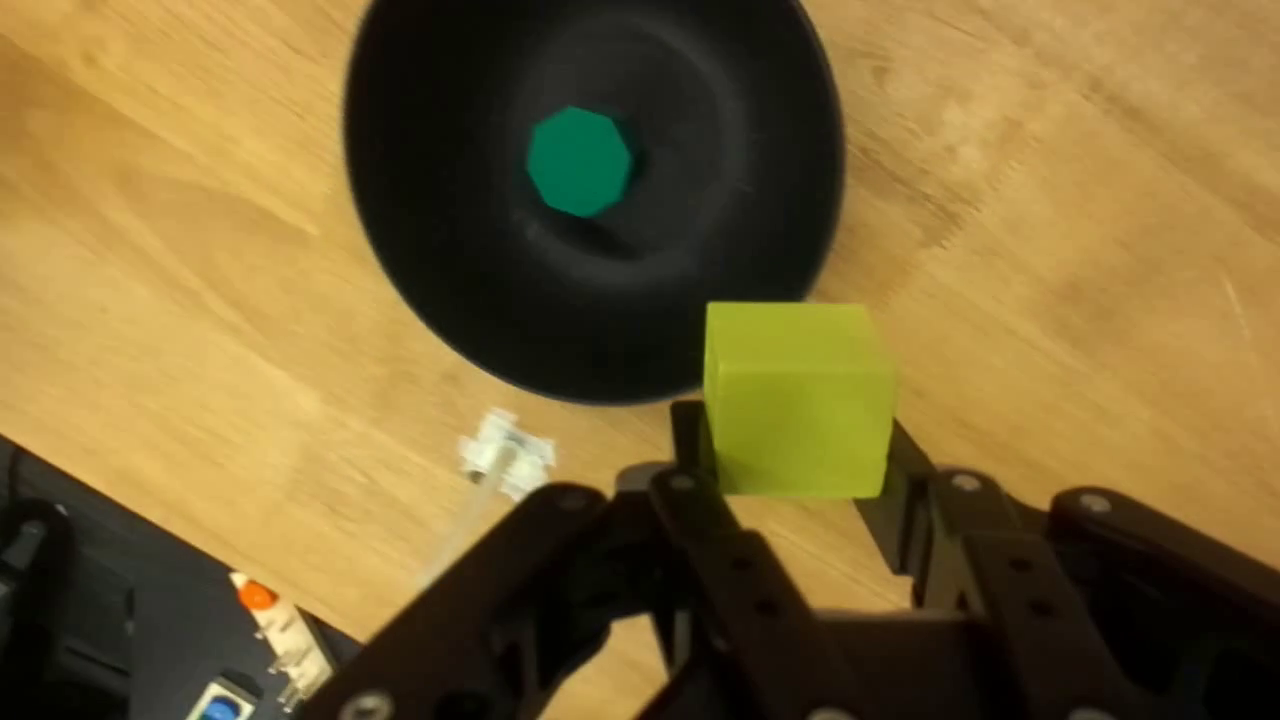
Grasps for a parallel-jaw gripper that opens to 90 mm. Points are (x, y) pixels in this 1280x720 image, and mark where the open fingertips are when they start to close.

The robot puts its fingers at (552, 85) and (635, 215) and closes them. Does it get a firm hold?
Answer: Yes

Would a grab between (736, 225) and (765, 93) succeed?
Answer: No

